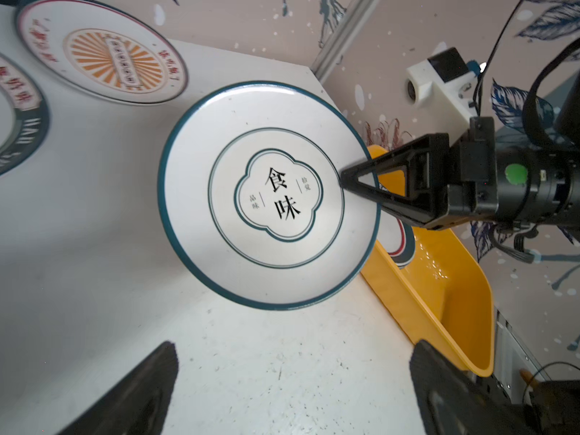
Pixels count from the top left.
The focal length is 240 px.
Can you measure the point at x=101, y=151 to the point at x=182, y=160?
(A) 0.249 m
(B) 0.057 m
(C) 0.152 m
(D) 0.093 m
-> (C)
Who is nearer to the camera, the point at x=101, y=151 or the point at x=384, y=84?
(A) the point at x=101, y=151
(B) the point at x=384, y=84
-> (A)
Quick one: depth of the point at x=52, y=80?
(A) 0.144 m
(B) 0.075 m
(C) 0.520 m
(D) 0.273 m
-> (D)
